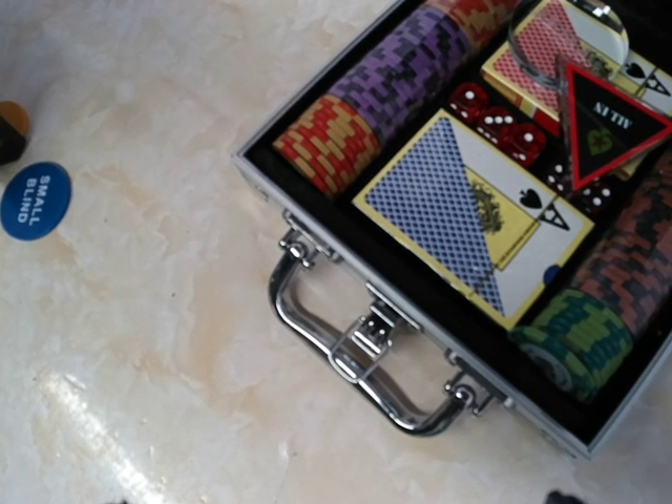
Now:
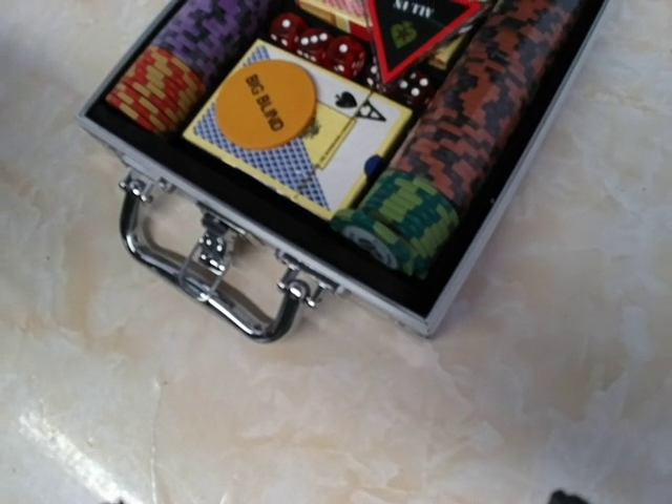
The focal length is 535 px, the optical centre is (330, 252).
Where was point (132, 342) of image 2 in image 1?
[263, 406]
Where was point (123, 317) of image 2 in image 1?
[255, 377]
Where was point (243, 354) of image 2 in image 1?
[382, 438]
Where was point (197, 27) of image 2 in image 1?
[386, 87]
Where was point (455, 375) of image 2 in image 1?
[586, 490]
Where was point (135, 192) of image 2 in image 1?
[296, 254]
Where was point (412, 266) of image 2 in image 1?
[586, 395]
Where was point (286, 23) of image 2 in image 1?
[469, 95]
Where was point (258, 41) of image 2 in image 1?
[441, 111]
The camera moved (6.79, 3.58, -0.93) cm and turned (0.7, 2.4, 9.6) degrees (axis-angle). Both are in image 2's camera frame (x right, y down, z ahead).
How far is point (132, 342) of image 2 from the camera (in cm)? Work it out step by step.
In image 1: (263, 406)
Lens distortion: too large to triangulate
Estimated depth ≈ 25.1 cm
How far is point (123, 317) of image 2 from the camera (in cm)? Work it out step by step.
In image 1: (255, 377)
Lens distortion: too large to triangulate
Estimated depth ≈ 25.5 cm
